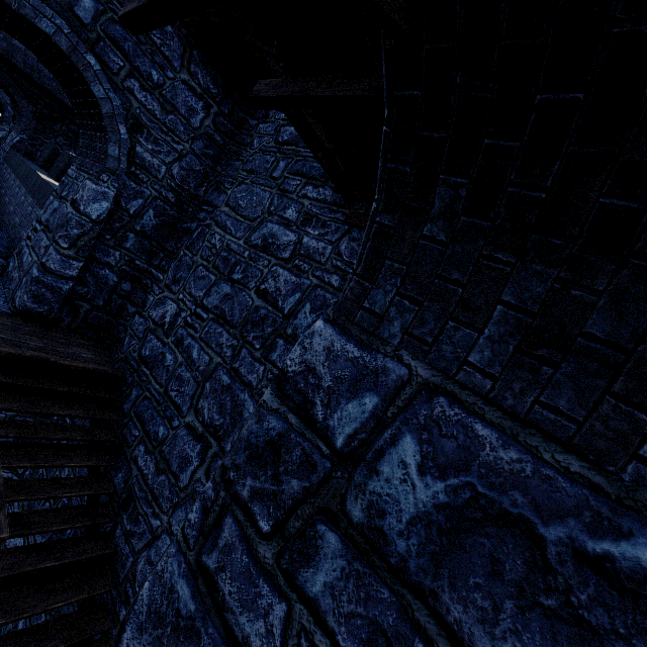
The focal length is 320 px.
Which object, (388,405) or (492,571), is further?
(388,405)

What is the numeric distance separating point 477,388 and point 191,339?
487 centimetres

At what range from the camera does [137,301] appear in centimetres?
673

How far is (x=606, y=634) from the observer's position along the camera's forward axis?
3.59 feet

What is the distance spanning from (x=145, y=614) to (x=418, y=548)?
1.88 m

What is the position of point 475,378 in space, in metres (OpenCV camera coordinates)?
(0.73, 0.26, 1.55)

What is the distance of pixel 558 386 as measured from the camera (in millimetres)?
1368

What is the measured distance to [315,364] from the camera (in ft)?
6.73

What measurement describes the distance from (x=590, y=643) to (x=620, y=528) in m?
0.39

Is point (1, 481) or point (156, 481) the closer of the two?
point (1, 481)

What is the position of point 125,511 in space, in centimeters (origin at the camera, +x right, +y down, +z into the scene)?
(-294, 279, 482)

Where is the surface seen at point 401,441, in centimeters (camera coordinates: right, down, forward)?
(40, 59, 163)

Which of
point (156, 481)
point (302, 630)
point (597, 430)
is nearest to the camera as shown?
point (597, 430)

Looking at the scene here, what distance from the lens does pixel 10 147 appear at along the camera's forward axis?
12.8m

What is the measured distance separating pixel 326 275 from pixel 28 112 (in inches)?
640

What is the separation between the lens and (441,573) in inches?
54.1

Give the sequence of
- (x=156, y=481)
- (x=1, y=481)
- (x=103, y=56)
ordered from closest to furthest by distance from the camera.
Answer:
(x=1, y=481) → (x=156, y=481) → (x=103, y=56)

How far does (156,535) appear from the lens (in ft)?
14.3

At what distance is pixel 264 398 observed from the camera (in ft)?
7.20

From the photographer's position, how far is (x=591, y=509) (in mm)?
1212

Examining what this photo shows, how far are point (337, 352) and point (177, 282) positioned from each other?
17.1 ft

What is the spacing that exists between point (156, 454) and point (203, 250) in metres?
3.61

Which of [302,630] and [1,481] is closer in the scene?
[302,630]
